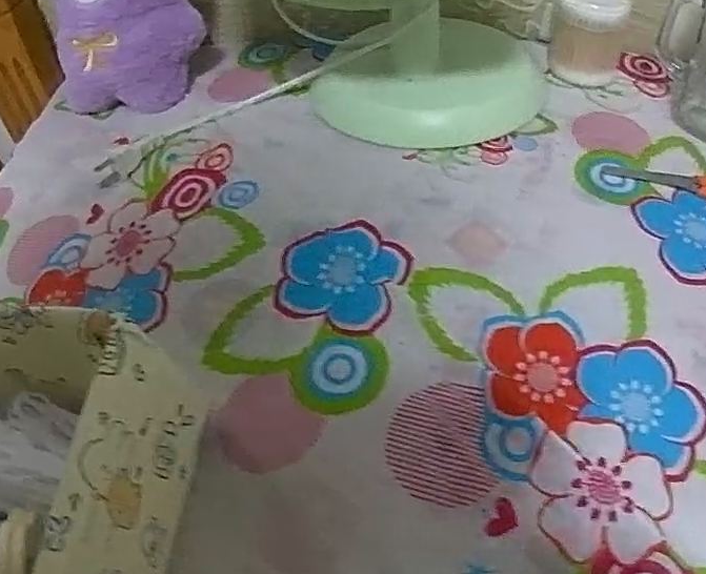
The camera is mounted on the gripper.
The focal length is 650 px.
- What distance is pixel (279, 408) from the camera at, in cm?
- I'd say 31.7 cm.
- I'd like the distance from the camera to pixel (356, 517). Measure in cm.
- Close to 27.6 cm.
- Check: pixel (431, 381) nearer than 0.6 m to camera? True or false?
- true
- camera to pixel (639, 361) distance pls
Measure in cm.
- Roughly 31.3 cm from the viewpoint.
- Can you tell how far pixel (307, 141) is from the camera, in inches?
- Pixel (307, 141) sits about 18.1 in away.
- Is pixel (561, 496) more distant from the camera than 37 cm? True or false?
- false
